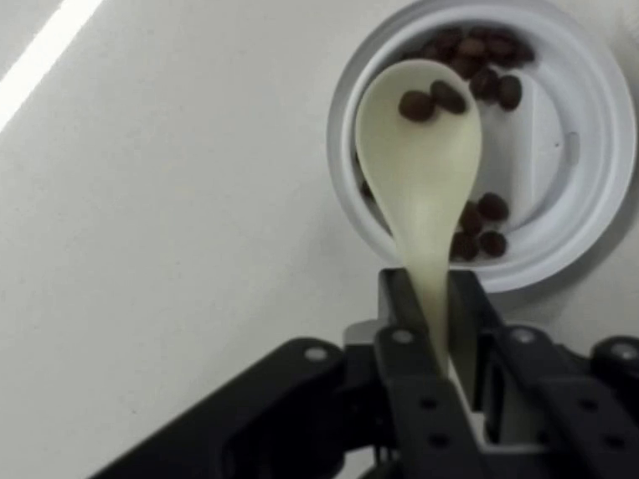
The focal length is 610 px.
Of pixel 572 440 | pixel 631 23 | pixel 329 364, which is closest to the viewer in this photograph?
pixel 572 440

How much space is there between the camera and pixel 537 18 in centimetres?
18.9

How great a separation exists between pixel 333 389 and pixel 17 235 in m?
0.15

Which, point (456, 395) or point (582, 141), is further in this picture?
point (582, 141)

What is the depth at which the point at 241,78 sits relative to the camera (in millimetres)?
207

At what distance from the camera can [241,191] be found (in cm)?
20.8

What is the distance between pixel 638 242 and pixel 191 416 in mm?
162

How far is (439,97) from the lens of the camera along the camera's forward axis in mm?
183

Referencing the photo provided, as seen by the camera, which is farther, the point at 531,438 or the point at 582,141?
the point at 582,141

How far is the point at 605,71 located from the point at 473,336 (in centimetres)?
10.6

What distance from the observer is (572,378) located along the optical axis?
0.11 metres

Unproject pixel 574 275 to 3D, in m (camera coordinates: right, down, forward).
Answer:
(0.084, 0.012, 0.203)

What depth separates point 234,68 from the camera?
207mm

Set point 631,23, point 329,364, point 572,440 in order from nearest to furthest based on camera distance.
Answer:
point 572,440 → point 329,364 → point 631,23

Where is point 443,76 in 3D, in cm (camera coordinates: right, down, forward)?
(3.7, -4.9, 18.4)

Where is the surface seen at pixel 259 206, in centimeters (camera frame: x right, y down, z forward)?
(-2.0, -1.1, 20.8)

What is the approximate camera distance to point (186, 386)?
213 millimetres

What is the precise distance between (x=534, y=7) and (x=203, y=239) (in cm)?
12.9

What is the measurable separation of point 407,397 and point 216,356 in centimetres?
12.3

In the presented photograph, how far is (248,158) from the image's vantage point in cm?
20.8

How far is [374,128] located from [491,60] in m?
0.05

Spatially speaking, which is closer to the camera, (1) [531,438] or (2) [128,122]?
(1) [531,438]

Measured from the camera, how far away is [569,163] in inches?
7.88
